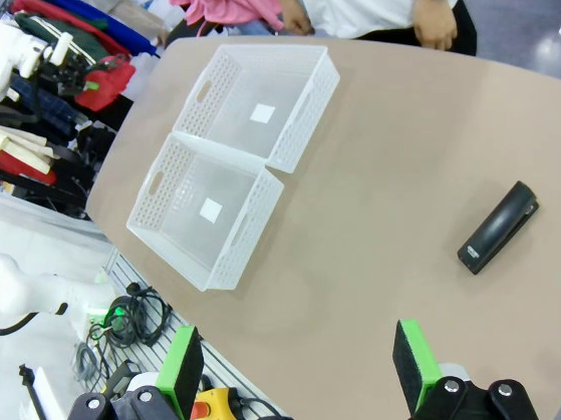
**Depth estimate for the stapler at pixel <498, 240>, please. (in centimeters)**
35.0 cm.

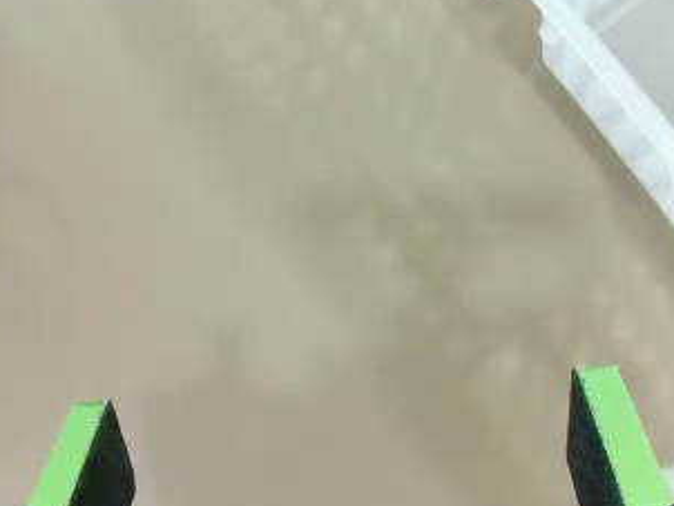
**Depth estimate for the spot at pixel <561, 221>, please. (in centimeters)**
24.7 cm.

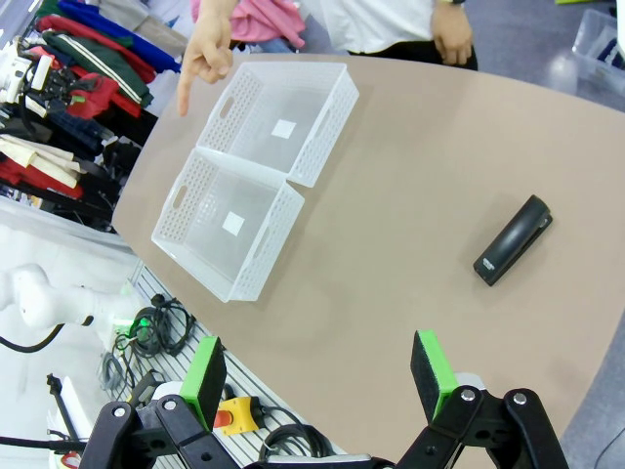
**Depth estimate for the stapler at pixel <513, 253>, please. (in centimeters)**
35.8 cm.

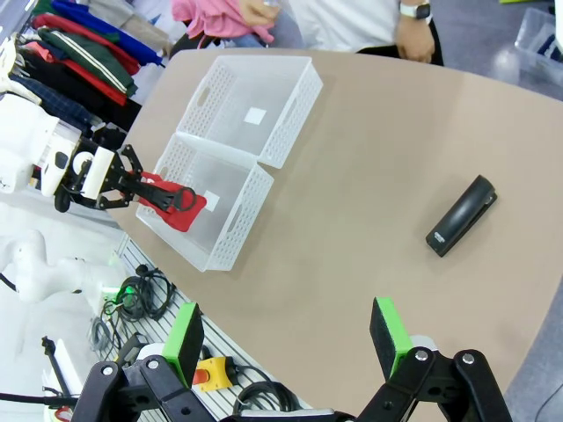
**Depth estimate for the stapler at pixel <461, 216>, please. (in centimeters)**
35.7 cm.

